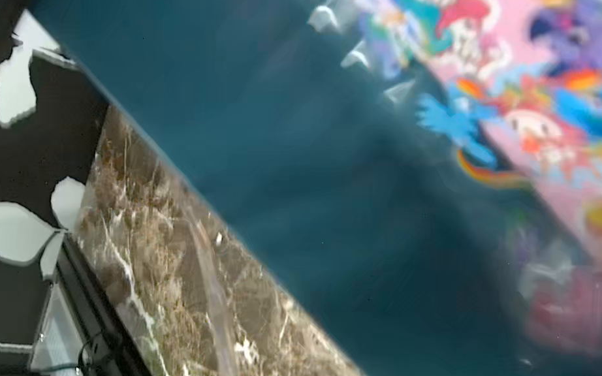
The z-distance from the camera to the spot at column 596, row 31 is 11 centimetres.
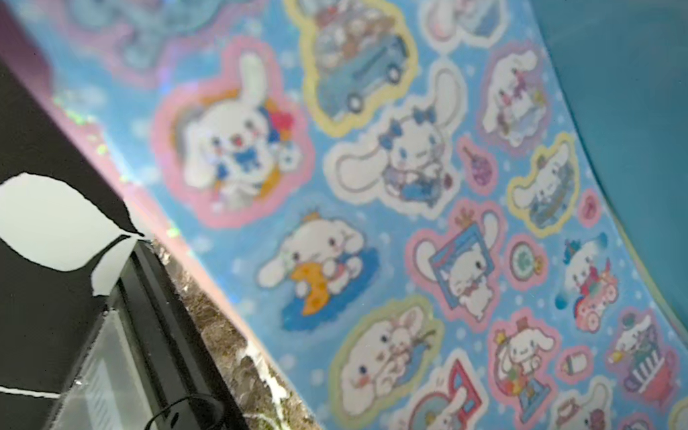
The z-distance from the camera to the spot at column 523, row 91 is 10 centimetres.
